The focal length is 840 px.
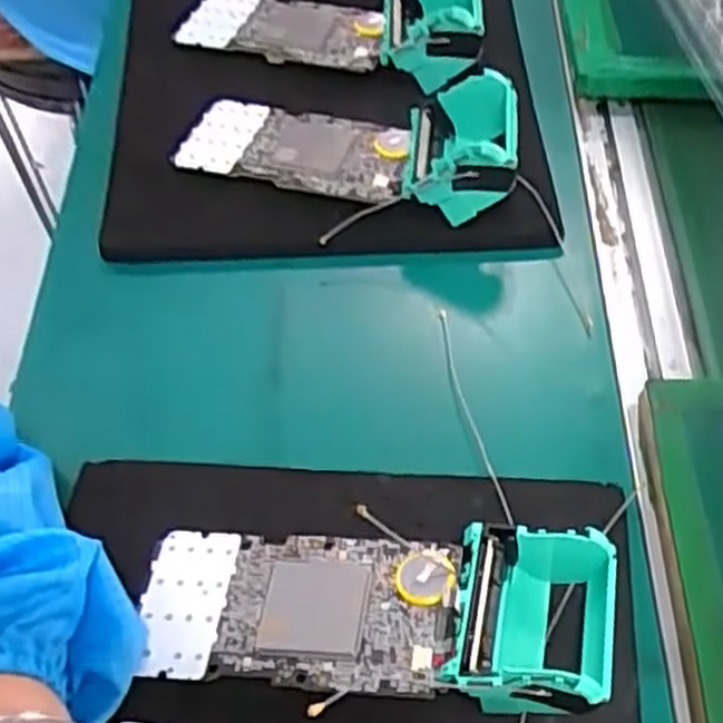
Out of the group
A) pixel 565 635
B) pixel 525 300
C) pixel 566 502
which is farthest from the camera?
pixel 525 300

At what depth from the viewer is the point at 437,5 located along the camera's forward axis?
0.561 meters

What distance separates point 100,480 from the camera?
0.413 metres

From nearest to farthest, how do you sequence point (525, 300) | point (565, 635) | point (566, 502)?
point (565, 635), point (566, 502), point (525, 300)

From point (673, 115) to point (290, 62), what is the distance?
25.4cm

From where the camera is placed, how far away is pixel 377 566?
1.142 feet

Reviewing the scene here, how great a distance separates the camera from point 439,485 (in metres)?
0.391

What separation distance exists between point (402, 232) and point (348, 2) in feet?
0.710

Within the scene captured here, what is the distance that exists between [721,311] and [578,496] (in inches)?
14.90

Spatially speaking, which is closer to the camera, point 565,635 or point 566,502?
point 565,635

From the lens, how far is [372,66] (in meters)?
0.575

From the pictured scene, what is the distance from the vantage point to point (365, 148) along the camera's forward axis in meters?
0.529

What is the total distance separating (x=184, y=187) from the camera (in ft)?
1.725

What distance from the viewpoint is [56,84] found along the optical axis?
111.0cm

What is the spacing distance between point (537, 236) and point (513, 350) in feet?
0.225

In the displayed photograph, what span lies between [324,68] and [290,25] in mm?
54

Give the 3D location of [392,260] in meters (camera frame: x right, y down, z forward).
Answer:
(0.022, -0.054, 0.499)

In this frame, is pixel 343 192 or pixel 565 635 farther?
pixel 343 192

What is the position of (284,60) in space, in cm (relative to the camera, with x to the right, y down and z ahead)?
(-4.2, -18.7, 59.6)

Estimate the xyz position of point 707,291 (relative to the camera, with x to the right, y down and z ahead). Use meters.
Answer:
(0.287, -0.056, 0.672)

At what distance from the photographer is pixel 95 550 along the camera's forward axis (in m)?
0.317

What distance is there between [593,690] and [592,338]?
0.712ft
